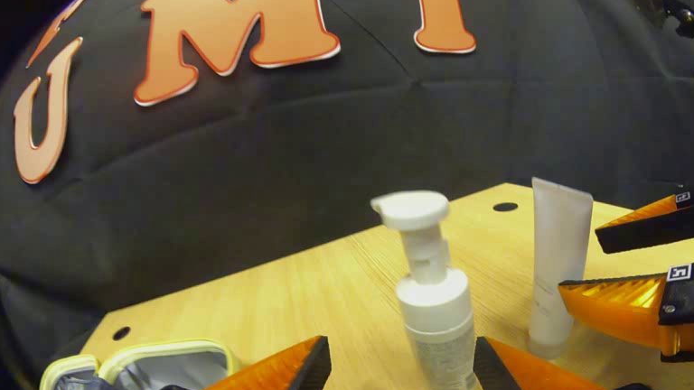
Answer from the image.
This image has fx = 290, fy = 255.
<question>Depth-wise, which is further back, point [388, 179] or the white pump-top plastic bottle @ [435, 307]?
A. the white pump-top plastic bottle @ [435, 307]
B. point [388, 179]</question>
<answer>B.</answer>
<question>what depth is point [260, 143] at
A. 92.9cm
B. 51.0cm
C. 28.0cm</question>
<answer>B.</answer>
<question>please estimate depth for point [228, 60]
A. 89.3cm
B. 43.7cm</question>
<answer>B.</answer>
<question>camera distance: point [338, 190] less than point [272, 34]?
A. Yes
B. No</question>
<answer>B.</answer>
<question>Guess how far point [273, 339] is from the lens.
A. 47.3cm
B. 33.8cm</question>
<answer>B.</answer>
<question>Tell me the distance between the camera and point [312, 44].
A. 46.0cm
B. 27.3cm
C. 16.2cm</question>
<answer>A.</answer>
